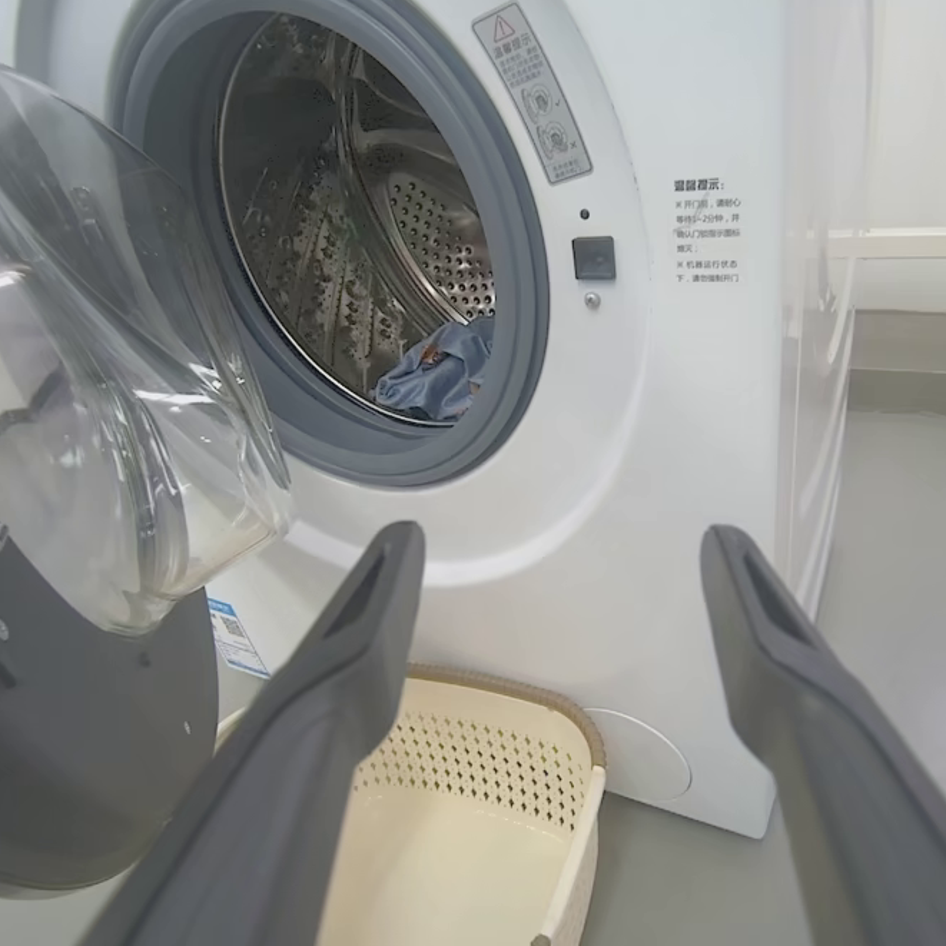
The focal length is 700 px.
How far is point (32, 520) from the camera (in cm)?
21.9
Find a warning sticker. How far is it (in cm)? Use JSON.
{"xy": [507, 39], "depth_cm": 31.7}
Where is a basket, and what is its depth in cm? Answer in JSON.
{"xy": [468, 840], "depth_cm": 55.8}
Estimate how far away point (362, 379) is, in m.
0.61
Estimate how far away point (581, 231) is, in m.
0.35
